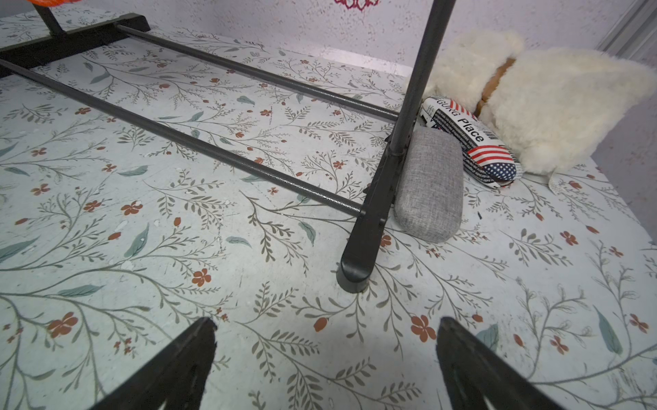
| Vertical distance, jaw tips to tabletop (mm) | 85 |
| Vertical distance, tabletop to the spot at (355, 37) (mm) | 33 |
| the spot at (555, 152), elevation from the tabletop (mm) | 49 |
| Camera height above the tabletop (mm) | 190 |
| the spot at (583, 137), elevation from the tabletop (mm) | 69 |
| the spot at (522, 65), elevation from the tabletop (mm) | 94 |
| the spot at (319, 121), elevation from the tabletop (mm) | 0 |
